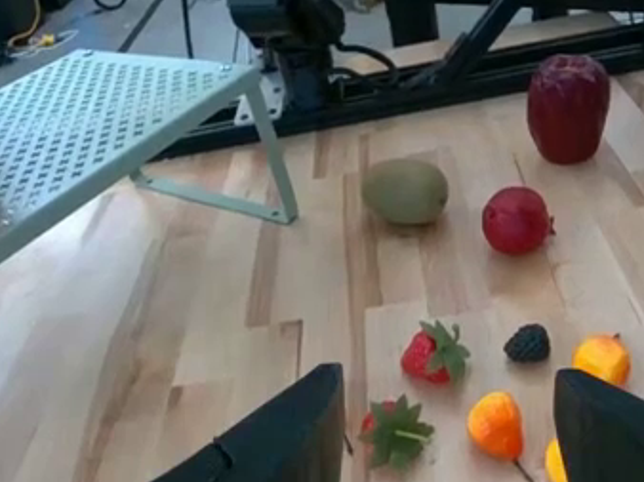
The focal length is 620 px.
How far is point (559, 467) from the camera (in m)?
0.30
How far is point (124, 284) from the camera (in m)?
0.50
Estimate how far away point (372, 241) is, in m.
0.49
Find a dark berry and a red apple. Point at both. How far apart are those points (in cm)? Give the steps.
Dark berry: at (526, 347), depth: about 36.3 cm
Red apple: at (568, 88), depth: about 47.7 cm
Gap across the image: about 19.7 cm
Depth gap = 47.7 - 36.3 = 11.4 cm
Straight-line distance = sqrt(gap across the image^2 + depth gap^2) = sqrt(19.7^2 + 11.4^2) = 22.8 cm
